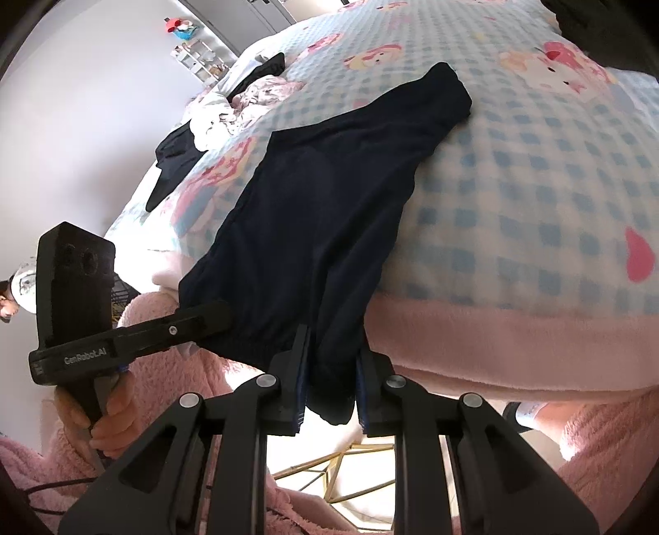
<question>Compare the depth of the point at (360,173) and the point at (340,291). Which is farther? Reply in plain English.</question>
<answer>It would be the point at (360,173).</answer>
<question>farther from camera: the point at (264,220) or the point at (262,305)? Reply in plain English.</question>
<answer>The point at (264,220) is the more distant one.</answer>
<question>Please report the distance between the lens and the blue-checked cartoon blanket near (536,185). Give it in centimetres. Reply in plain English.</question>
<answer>Roughly 11.8 cm.</answer>
